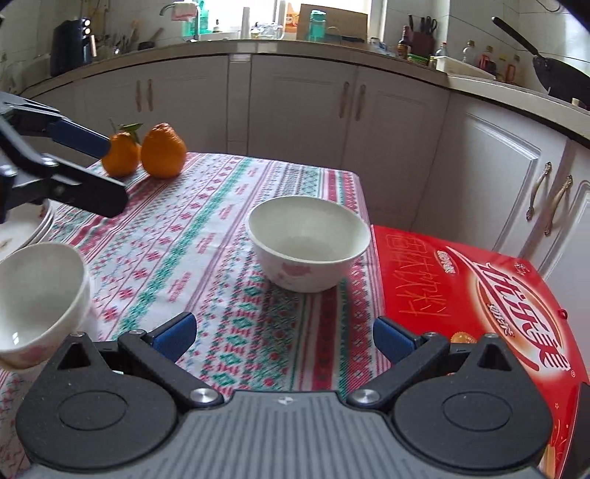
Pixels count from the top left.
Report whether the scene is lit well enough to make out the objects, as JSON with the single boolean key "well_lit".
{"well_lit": true}
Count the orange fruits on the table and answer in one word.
Two
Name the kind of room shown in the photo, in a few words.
A kitchen
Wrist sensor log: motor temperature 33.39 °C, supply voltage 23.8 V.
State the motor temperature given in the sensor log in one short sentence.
The motor temperature is 33.39 °C.
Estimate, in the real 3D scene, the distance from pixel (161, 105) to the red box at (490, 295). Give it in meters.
The distance is about 1.215 metres.
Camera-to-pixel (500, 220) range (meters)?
0.541 metres from the camera.
